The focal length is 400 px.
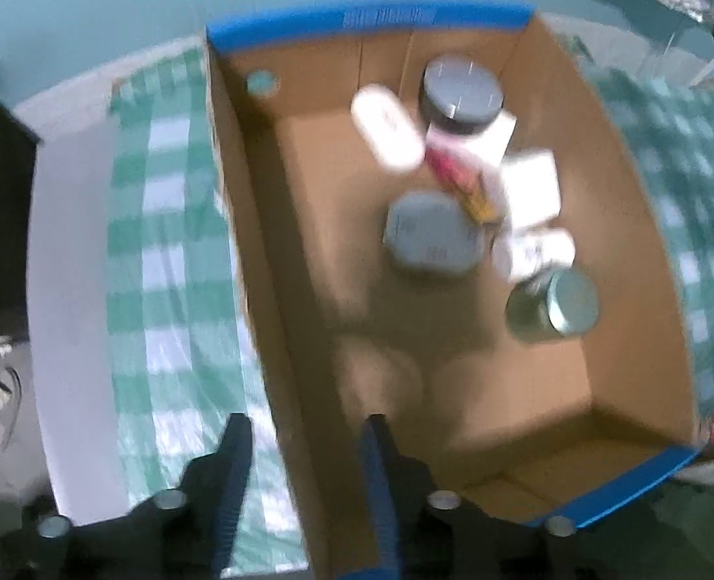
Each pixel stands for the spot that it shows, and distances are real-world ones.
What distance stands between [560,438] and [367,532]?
6.27 inches

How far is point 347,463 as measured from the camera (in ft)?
0.791

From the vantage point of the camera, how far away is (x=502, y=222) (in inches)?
10.58

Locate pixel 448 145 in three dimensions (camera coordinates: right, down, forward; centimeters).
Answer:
(6.9, -10.6, 27.5)

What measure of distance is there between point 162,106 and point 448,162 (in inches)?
9.38

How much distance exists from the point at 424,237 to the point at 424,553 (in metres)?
0.210

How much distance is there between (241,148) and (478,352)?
8.31 inches

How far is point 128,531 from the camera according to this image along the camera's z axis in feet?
0.198

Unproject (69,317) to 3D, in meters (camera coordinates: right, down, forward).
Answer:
(-0.216, 0.018, 0.244)

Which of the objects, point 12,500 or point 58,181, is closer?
point 58,181

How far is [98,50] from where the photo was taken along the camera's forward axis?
568 mm

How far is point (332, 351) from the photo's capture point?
0.838 feet

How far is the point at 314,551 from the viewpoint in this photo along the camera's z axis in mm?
138

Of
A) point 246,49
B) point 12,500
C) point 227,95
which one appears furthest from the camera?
point 12,500

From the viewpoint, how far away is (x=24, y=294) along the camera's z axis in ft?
2.039

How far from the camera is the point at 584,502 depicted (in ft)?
0.517

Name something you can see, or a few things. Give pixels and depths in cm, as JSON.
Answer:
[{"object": "white oval case", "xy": [385, 128], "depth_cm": 26.5}, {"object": "dark round jar", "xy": [463, 95], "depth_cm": 23.9}, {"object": "grey table", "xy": [67, 300], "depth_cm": 24.7}, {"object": "round tin", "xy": [557, 306], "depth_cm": 20.9}, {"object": "white octagonal case", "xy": [430, 231], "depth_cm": 25.6}, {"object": "white bottle", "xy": [534, 251], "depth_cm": 24.7}]

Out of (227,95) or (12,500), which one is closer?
(227,95)
